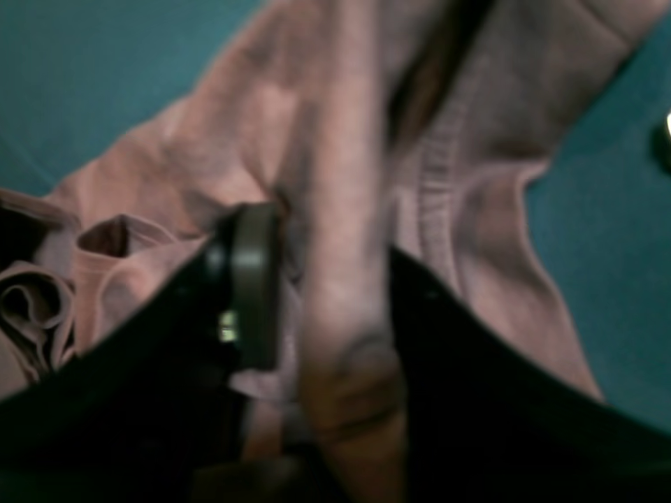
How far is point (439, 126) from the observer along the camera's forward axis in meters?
0.096

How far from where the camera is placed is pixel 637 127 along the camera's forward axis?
0.290 feet

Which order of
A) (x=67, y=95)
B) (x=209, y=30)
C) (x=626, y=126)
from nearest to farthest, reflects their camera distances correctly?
(x=626, y=126) → (x=209, y=30) → (x=67, y=95)

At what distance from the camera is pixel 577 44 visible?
0.289 ft

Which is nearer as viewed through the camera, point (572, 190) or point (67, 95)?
point (572, 190)

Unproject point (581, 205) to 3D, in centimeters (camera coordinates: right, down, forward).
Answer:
(5.8, -1.1, 9.5)

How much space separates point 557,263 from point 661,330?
0.025 meters

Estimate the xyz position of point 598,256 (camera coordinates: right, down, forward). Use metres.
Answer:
(0.061, 0.001, 0.095)

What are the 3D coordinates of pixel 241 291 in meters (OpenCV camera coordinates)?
(-0.022, 0.009, 0.087)

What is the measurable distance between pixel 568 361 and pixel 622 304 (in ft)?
0.059

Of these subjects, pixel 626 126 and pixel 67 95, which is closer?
pixel 626 126

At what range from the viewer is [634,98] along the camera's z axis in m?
0.088

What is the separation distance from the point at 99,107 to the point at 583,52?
204 mm

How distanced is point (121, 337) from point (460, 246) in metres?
0.076

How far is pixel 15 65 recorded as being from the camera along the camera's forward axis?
234 mm

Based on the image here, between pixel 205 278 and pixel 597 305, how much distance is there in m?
0.092

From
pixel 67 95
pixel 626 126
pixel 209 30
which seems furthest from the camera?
pixel 67 95

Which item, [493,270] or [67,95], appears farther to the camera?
[67,95]

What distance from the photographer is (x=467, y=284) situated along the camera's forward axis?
0.314ft

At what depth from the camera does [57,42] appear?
20.1 cm

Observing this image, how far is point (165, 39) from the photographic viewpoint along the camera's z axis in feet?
0.517

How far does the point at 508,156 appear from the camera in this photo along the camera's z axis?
101mm

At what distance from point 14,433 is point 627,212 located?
12.0cm
